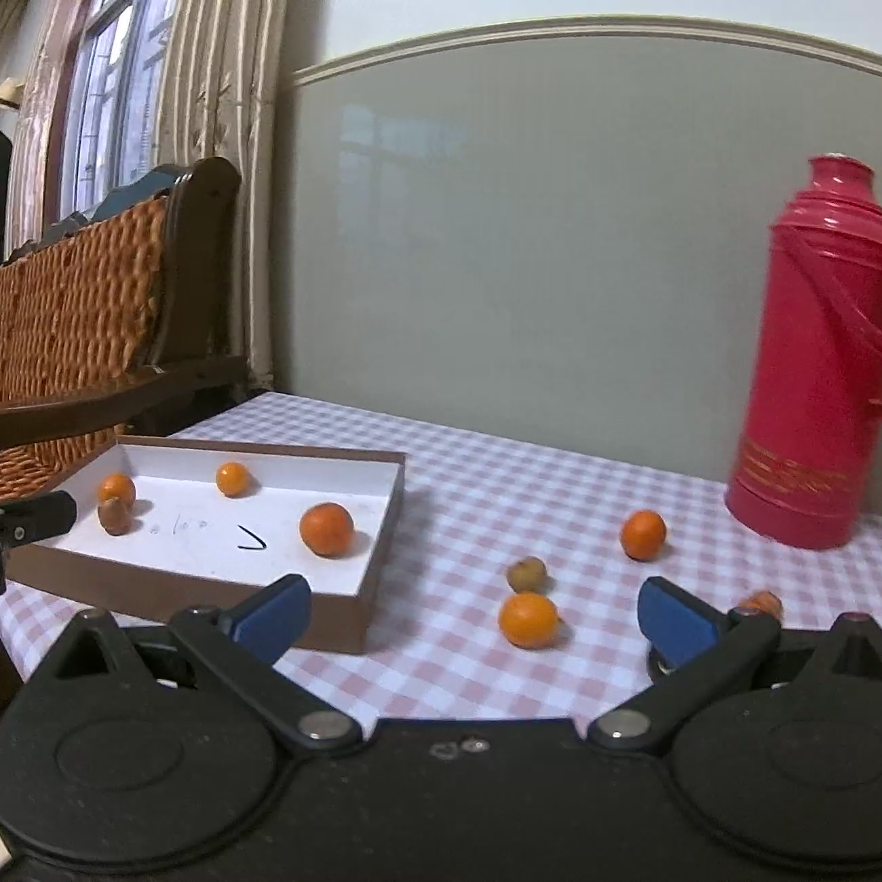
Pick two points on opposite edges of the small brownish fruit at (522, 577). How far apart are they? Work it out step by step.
Real span: about 2.8 cm
Endpoints: (508, 584), (545, 566)
Apparent span = sqrt((545 - 508)^2 + (584 - 566)^2) = 41 px
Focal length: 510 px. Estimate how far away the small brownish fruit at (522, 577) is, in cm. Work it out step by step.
Distance = focal length * real span / apparent span = 510 * 2.8 / 41 = 34.8 cm
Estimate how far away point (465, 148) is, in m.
0.558
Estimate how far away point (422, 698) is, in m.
0.248
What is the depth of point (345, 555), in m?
0.365
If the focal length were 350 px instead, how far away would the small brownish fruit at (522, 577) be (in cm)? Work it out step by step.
Distance = focal length * real span / apparent span = 350 * 2.8 / 41 = 23.9 cm
